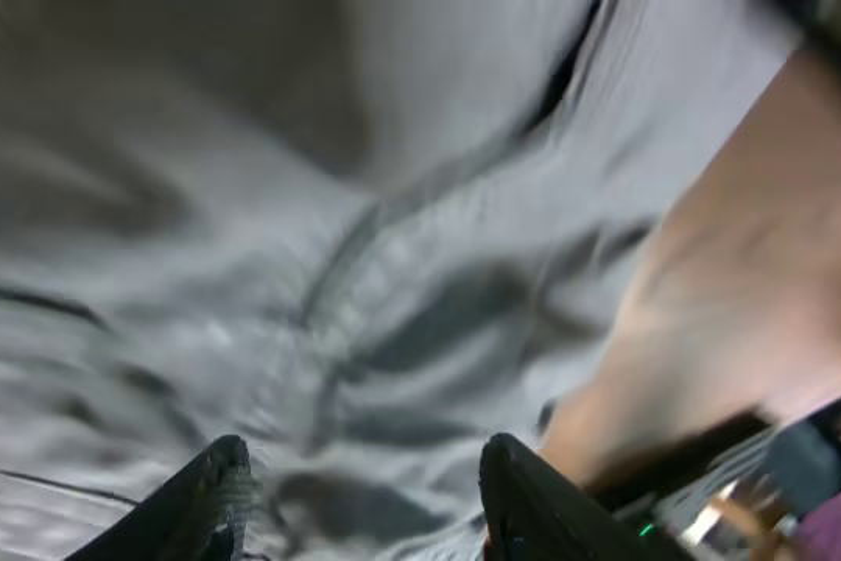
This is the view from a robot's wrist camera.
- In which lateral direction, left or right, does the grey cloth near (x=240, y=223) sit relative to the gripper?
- Left for the grey cloth near (x=240, y=223).
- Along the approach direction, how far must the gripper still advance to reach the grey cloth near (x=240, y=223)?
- 3.3 in or so.
